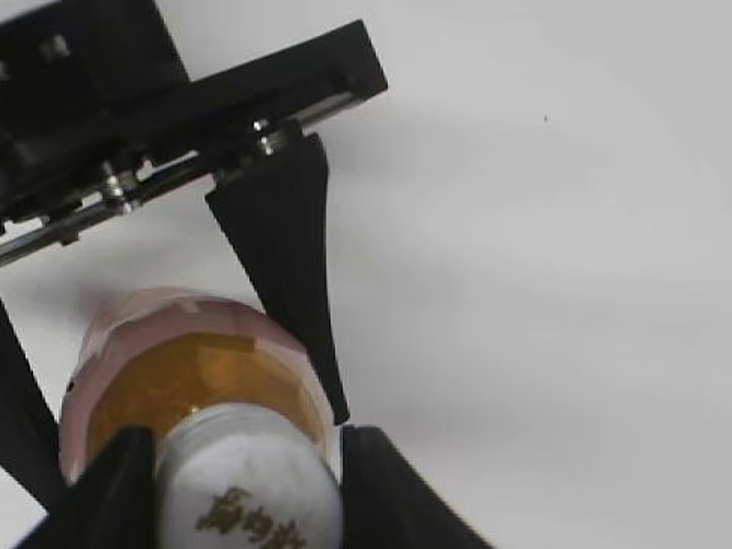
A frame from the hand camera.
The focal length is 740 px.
Query: Euclidean distance, fingertips → the cap seen at (253, 519)?
Result: 0.014 m
